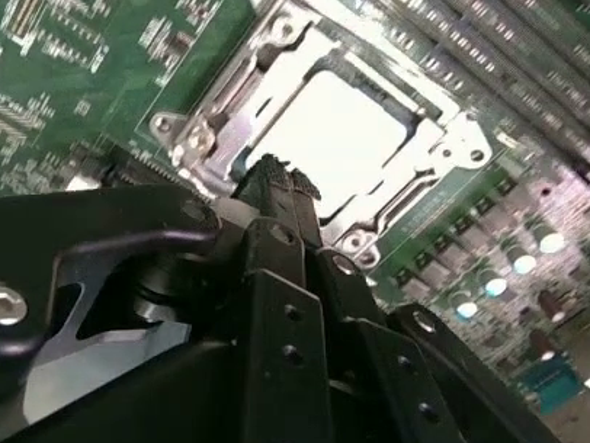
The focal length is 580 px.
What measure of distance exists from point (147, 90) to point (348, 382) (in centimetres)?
13.0

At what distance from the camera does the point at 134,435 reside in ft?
0.212

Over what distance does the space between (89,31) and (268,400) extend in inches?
5.78

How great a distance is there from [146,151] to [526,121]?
0.426ft

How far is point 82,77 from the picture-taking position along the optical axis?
0.184 meters

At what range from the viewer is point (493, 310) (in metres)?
0.248

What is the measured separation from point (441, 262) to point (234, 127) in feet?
0.316

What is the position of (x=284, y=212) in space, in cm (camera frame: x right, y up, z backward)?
(-0.3, 0.2, -13.7)

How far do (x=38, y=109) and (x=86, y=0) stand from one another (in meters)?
0.042

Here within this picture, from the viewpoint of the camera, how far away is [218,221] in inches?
4.52

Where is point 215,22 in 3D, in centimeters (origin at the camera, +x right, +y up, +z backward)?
(-2.5, 6.2, -17.8)

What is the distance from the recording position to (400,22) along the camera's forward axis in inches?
7.08

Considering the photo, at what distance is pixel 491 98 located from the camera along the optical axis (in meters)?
0.195

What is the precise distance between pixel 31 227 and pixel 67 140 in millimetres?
125

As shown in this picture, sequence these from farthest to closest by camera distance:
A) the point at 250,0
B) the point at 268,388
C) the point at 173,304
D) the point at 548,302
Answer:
the point at 548,302 → the point at 250,0 → the point at 173,304 → the point at 268,388

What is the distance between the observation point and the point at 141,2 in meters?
0.173

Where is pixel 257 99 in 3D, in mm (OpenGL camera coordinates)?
(-12, 39, -185)

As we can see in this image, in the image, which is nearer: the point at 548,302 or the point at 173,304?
the point at 173,304

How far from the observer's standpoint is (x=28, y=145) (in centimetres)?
19.6

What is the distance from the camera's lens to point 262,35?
6.91 inches

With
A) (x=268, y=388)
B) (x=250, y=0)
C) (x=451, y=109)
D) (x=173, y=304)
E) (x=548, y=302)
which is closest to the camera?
(x=268, y=388)

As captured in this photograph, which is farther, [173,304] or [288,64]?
[288,64]

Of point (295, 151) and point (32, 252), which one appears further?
point (295, 151)
